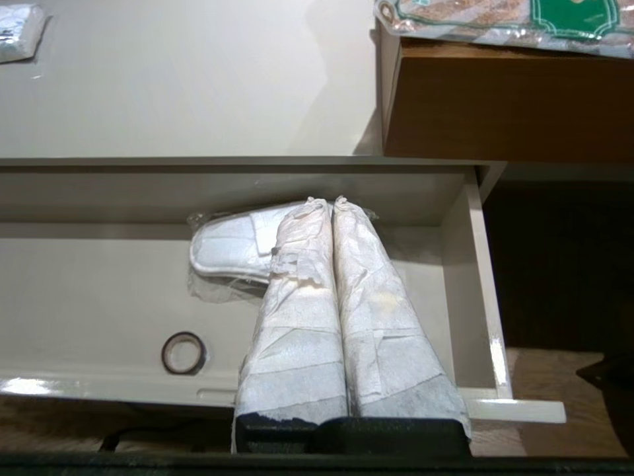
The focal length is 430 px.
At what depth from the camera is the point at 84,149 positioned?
528 millimetres

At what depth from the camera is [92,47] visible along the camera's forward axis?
0.613 m

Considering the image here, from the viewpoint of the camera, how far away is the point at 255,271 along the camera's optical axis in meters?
0.594

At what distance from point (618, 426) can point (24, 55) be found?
1.304m

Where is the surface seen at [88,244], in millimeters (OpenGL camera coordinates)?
(-382, -11, -694)

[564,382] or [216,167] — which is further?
[564,382]

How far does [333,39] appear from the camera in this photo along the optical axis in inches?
23.55

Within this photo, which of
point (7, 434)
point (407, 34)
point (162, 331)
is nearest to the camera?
point (407, 34)

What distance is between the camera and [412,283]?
2.134ft

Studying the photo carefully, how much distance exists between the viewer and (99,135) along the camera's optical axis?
53.7 cm

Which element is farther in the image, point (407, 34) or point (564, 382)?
point (564, 382)

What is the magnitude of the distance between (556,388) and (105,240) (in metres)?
0.972

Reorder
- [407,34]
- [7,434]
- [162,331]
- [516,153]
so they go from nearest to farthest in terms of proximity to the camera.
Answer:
[407,34] → [516,153] → [162,331] → [7,434]

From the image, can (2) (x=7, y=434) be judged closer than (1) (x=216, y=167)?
No

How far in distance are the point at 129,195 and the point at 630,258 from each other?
1.164 m

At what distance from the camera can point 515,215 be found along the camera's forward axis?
114.9cm

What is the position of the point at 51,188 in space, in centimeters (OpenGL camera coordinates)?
(-38.6, 7.3, -59.9)

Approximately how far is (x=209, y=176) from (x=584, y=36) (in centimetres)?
42.0

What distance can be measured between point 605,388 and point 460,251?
67.3cm

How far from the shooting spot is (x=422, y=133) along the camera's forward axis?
0.457 meters

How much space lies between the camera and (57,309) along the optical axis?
64.8 centimetres

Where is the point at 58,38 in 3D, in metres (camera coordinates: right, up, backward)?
(-0.394, 0.304, -0.625)

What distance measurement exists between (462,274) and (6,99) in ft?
2.199
